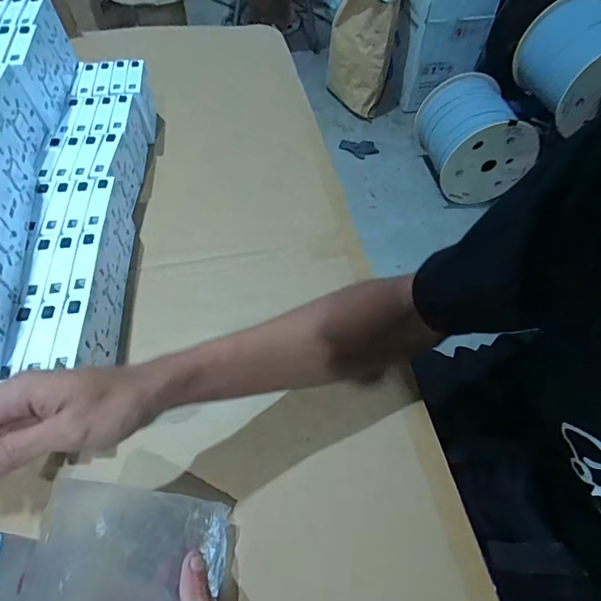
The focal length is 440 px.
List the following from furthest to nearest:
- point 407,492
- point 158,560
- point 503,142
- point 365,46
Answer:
1. point 365,46
2. point 503,142
3. point 407,492
4. point 158,560

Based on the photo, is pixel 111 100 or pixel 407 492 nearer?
pixel 407 492

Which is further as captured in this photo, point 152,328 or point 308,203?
point 308,203

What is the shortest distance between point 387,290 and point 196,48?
827 mm

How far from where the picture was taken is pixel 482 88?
5.256 ft

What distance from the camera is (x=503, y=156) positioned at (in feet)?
5.015

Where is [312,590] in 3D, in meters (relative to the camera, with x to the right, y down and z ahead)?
(0.010, 0.235, 0.354)

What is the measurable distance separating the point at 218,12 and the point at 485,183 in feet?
5.459

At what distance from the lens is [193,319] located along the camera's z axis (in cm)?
51.4

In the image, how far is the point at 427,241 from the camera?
1529mm

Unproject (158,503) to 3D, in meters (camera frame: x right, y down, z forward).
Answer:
(-0.107, 0.153, 0.328)

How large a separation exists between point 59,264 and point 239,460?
0.258m

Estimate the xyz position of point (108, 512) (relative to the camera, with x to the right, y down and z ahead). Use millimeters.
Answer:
(-137, 151, 311)

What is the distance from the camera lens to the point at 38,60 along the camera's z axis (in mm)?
515

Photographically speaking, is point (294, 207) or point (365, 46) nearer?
point (294, 207)

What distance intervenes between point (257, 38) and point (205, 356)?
83.5 centimetres

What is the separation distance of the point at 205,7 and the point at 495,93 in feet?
5.001

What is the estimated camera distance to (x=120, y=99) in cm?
58.9

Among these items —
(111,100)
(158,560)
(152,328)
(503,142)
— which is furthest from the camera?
(503,142)

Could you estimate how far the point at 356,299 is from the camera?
387 millimetres

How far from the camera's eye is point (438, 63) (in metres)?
1.882

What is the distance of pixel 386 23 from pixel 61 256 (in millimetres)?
1794

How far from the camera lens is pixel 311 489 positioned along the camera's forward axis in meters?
0.392
